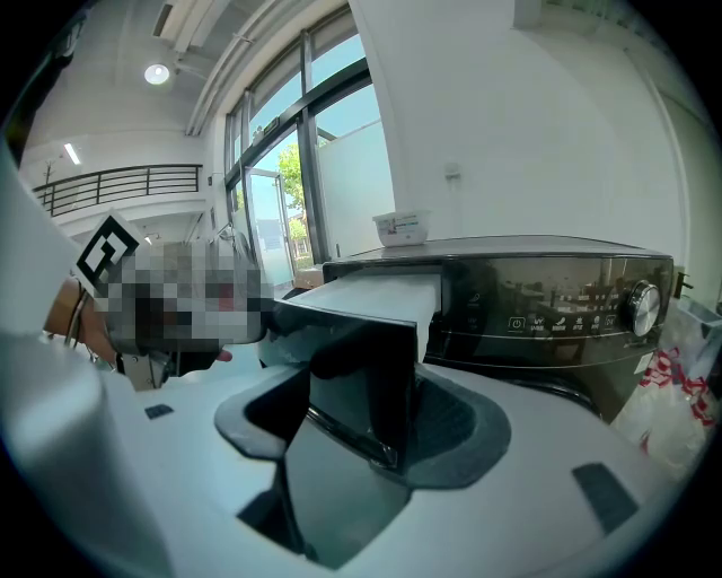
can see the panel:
true
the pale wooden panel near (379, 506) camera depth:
not in view
